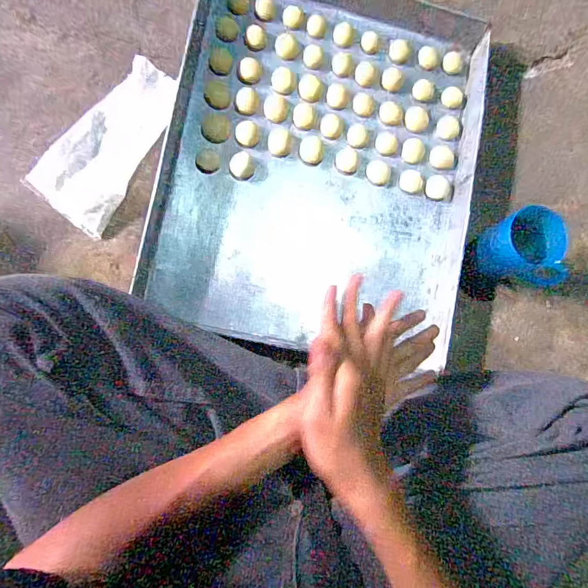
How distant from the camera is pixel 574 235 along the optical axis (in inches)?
24.50

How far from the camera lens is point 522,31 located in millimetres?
638

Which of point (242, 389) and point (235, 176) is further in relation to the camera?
point (235, 176)

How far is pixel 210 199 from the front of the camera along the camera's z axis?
1.842ft

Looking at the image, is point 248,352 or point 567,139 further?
point 567,139

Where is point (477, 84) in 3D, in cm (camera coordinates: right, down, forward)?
(27.1, -30.7, 58.0)

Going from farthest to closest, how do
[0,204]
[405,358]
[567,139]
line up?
[567,139] > [0,204] > [405,358]

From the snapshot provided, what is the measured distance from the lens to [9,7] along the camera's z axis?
551 mm

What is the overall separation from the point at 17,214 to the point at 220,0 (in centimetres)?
38.8

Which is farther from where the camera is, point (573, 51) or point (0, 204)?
point (573, 51)

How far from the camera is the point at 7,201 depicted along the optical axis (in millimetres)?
528

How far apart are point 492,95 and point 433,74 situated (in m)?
0.100

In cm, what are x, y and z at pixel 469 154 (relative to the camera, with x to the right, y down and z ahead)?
(25.7, -20.3, 57.2)

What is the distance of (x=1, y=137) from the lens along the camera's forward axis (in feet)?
1.776

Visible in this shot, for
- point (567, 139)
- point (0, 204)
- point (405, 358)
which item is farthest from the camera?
point (567, 139)

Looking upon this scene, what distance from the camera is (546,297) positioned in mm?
587

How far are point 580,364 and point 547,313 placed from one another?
9.6 cm

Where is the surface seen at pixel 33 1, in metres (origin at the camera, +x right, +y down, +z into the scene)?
(-0.340, -0.383, 0.558)

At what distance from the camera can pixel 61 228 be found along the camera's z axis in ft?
1.744

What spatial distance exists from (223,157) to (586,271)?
0.592m

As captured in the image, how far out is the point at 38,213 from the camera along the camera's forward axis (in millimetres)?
528

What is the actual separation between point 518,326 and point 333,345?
1.331 feet

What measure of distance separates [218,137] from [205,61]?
103 mm
